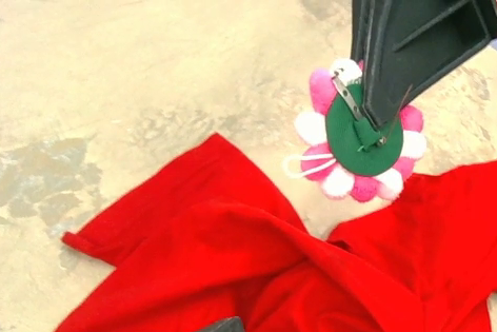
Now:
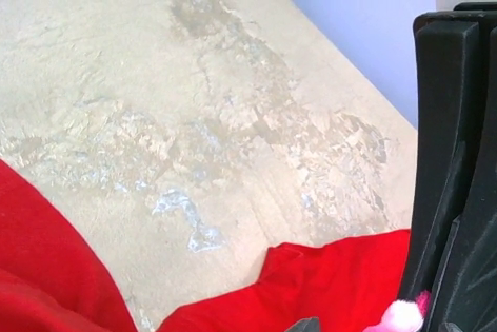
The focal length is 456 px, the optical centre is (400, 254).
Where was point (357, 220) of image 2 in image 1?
[467, 152]
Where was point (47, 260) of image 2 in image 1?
[254, 195]
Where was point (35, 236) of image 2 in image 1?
[244, 180]
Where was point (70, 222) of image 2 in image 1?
[262, 170]
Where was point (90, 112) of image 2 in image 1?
[261, 92]
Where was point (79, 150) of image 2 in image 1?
[259, 120]
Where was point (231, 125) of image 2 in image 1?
hidden
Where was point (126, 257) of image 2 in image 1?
[300, 191]
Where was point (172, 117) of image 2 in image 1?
hidden
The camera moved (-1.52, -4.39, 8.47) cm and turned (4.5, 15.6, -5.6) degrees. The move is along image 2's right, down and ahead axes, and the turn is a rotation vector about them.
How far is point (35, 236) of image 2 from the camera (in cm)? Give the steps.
In image 1: (244, 180)
Lens distortion: too large to triangulate
Estimated depth ≈ 27.6 cm
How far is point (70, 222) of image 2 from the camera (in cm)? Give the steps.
In image 1: (262, 170)
Lens distortion: too large to triangulate
Estimated depth ≈ 29.2 cm
